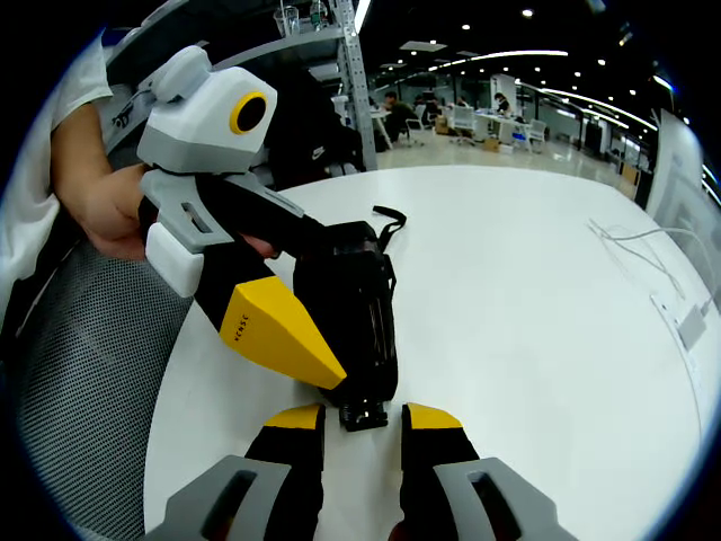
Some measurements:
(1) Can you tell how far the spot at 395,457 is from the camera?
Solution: 11.1 centimetres
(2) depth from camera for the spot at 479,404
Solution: 12.6 centimetres
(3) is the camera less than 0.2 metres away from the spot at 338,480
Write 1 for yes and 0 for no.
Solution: 1
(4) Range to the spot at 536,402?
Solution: 11.3 centimetres
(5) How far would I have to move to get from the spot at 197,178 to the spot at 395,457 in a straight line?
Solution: 19.3 centimetres
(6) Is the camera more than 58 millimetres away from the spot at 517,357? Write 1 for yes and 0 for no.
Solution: 1
